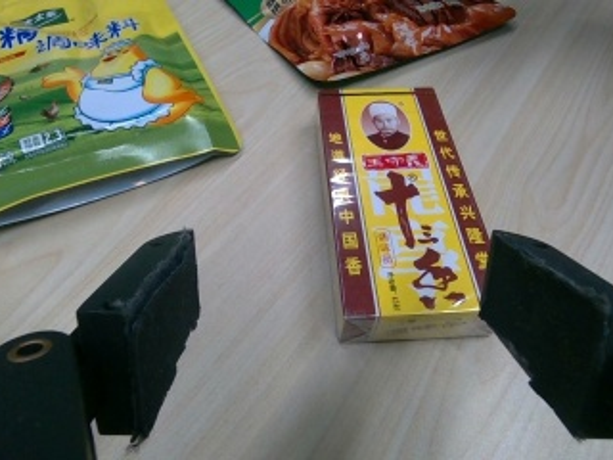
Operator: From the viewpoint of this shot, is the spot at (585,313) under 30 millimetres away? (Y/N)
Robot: N
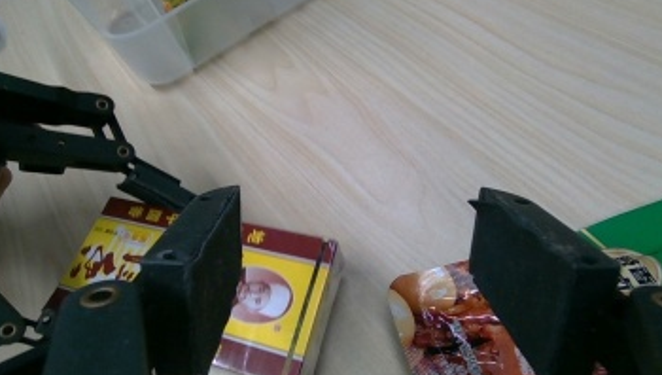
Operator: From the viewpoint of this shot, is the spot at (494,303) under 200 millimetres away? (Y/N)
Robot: Y
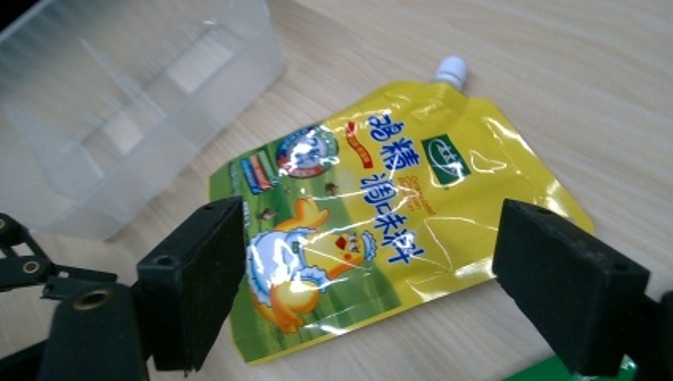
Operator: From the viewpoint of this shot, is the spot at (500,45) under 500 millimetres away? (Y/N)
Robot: Y
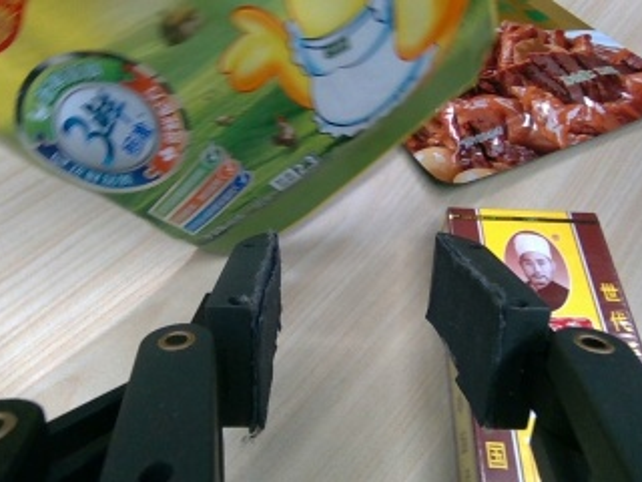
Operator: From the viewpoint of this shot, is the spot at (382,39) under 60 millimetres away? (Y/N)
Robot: N
